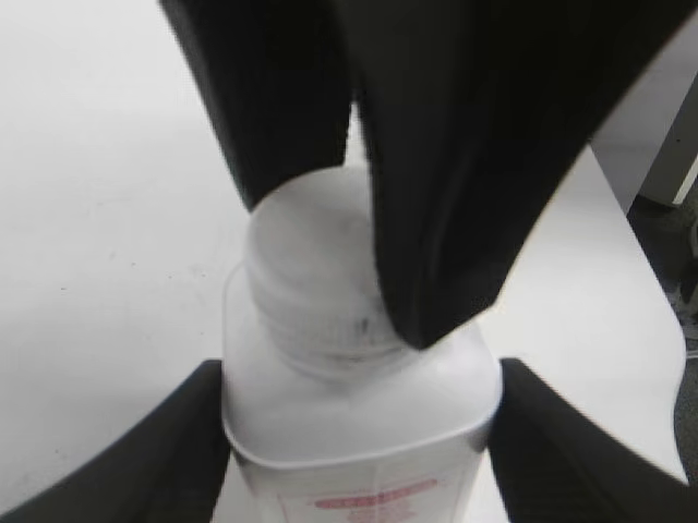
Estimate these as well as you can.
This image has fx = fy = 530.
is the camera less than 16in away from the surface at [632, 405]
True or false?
True.
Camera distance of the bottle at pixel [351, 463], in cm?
10.4cm.
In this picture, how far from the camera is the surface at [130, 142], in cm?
27.5cm.
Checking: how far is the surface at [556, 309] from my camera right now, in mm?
202mm.
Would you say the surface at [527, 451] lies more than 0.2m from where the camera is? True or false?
False.
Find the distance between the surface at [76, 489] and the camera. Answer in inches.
2.9in.
